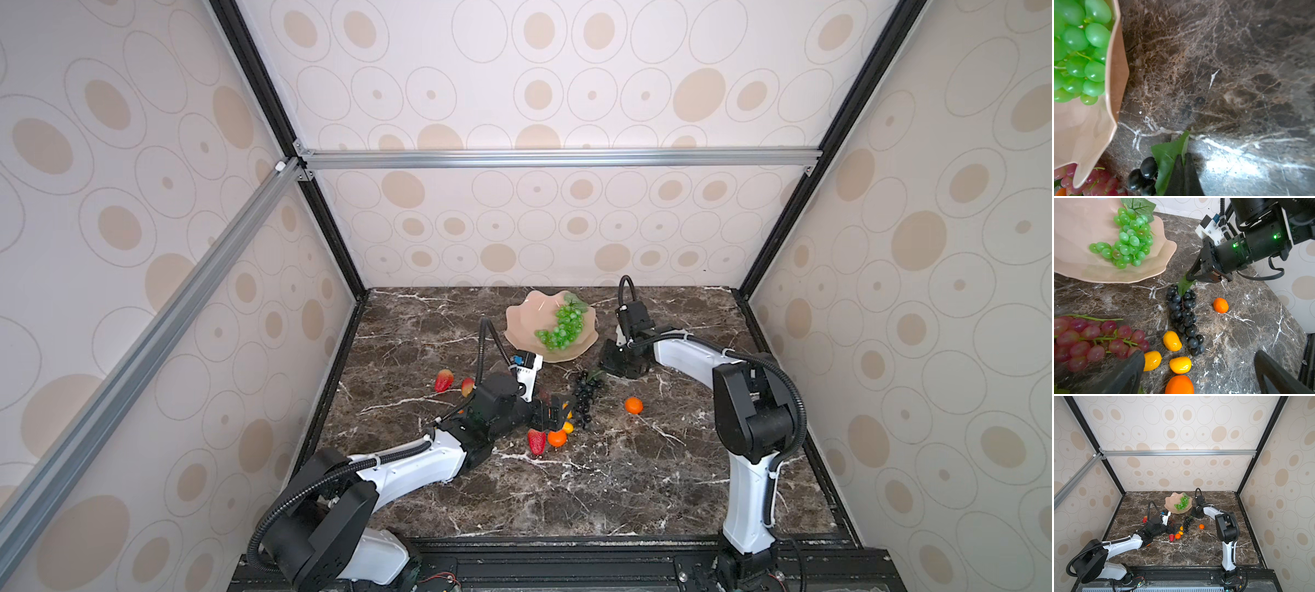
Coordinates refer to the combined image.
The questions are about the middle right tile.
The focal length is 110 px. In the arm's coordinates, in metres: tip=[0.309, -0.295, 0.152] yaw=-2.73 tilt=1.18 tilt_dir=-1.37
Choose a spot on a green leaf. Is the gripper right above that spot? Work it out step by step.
Green leaf: at (1184, 287)
Spot straight below the gripper: (1160, 374)
Gap right in the image ≈ 0.018 m
Gap up in the image ≈ 0.161 m
Image right, in the arm's axes = (cos(yaw), sin(yaw)) = (cos(-2.73), sin(-2.73)) = (-0.916, -0.400)
Image up, in the arm's axes = (-sin(yaw), cos(yaw)) = (0.400, -0.916)
Move = gap right · image right + gap up · image up = 0.018 · (-0.916, -0.400) + 0.161 · (0.400, -0.916) = (0.048, -0.155) m
Goal = tip + move = (0.309, -0.295) + (0.048, -0.155) = (0.357, -0.450) m
Length of the move = √(0.048² + (-0.155)²) = 0.162 m
Lined up (within 0.02 m)? 0.162 ≥ 0.02, so no
